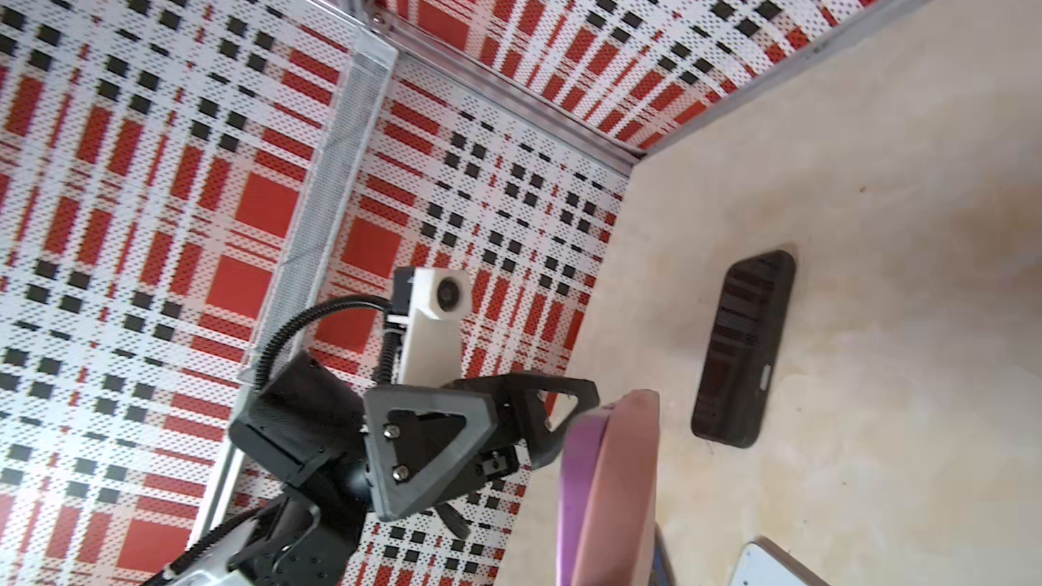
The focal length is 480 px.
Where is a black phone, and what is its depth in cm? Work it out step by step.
Pixel: (756, 291)
Endpoints: (721, 441), (765, 253)
Apparent size = sqrt((765 - 721)^2 + (441 - 253)^2) = 193 px
True size ≈ 14.8 cm
Distance = focal length * true size / apparent size = 480 * 14.8 / 193 = 36.8 cm
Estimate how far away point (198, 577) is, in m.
0.333
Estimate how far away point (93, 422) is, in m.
0.631
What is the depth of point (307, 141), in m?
0.679
